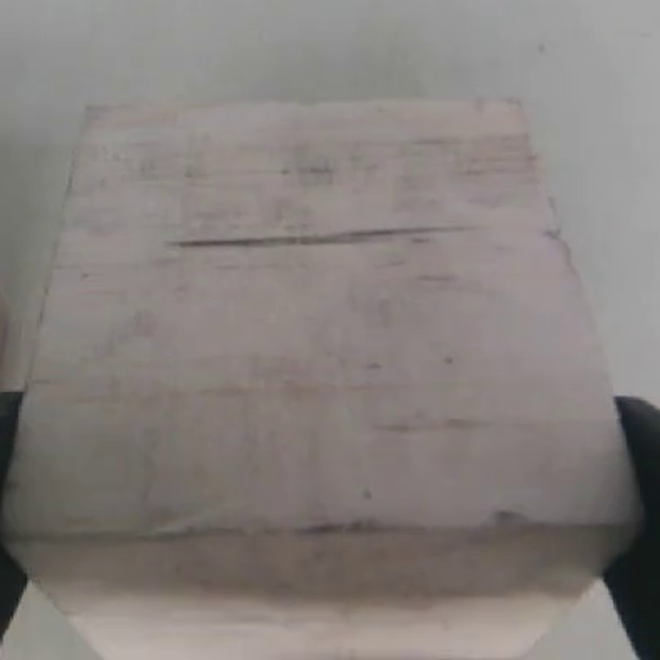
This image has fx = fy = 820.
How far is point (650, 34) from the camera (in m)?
0.276
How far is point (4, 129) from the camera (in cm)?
25.3
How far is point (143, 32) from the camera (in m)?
0.280
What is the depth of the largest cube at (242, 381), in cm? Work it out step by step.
Actual size: about 7.5 cm
Edge pixels: (27, 383), (607, 378)
Size in pixels = sqrt((607 - 27)^2 + (383 - 378)^2) = 580 px
Distance = focal length * actual size / size in pixels = 820 * 7.5 / 580 = 10.6 cm
